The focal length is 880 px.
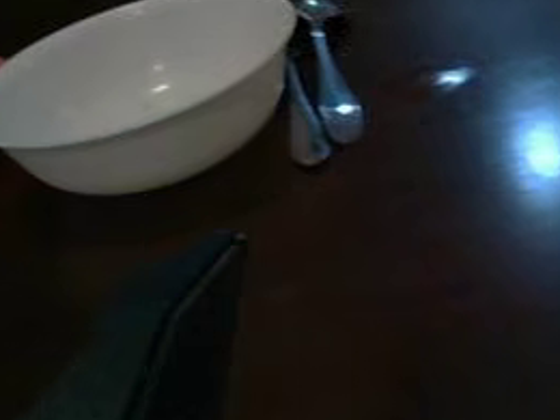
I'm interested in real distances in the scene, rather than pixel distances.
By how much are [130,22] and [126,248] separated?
0.525ft

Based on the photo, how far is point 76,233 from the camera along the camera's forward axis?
39.5 centimetres

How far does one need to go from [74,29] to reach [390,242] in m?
0.247

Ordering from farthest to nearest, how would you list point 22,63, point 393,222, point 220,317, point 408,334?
point 22,63
point 393,222
point 408,334
point 220,317

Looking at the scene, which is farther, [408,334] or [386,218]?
[386,218]

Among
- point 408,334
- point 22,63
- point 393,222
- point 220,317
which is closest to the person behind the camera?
point 220,317

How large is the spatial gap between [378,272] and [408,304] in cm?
2.3

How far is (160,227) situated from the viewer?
37.6 centimetres

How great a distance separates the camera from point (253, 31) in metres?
0.436

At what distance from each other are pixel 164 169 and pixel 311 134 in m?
0.068

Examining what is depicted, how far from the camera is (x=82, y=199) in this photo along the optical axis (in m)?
0.419

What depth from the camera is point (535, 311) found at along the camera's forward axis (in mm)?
260

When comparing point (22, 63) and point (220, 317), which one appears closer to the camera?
point (220, 317)

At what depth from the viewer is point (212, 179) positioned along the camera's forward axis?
39.7 cm

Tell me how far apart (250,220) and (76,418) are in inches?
11.09

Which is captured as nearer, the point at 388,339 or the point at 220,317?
the point at 220,317

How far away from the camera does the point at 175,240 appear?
36.4 cm

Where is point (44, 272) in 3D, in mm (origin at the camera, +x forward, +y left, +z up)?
(376, 94, -25)

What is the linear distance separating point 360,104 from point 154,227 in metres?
0.112

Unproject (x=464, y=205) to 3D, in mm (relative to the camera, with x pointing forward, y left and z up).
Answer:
(318, -68, 2)

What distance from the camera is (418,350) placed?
0.263m

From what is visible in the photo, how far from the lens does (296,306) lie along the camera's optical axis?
302 mm

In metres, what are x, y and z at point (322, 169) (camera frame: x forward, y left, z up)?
(0.375, -0.018, 0.018)
